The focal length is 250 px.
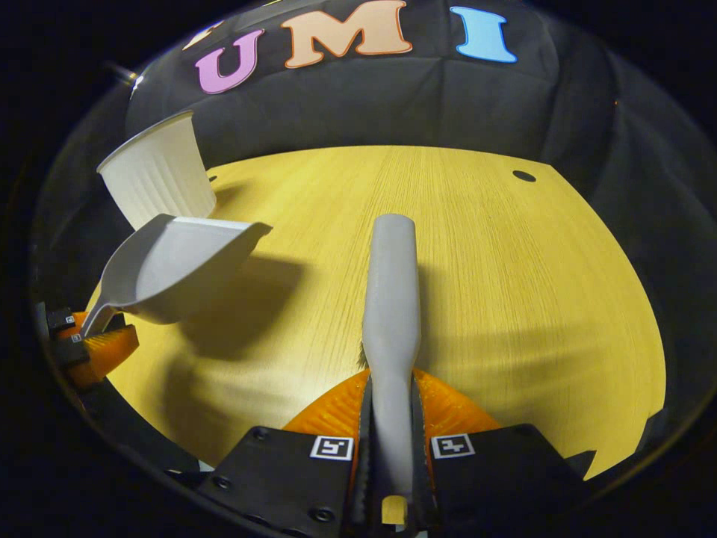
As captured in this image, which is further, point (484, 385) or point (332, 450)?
point (484, 385)

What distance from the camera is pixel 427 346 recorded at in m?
0.198

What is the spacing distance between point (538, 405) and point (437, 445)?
0.164 metres

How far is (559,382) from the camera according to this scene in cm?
14.7

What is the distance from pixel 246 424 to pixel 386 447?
0.509 feet

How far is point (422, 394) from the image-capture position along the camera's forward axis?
0.102m

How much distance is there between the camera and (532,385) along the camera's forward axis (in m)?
0.154

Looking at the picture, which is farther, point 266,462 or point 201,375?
point 201,375

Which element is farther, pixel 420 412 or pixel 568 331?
pixel 568 331

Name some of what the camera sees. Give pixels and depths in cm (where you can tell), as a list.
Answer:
- dustpan (174,273)
- table (525,299)
- broom (392,299): 12.8 cm
- bin (155,175)

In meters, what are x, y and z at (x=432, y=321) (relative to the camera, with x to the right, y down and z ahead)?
(0.067, 0.054, 0.214)

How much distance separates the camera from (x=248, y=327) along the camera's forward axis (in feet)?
0.742

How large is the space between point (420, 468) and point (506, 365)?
166mm

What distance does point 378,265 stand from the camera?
14.4cm

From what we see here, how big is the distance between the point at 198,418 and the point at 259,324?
0.458 ft

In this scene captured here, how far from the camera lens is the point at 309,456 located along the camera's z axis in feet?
0.189

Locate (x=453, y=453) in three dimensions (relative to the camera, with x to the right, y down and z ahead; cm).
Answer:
(3.0, 6.8, 5.5)

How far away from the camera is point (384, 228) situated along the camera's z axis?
161mm
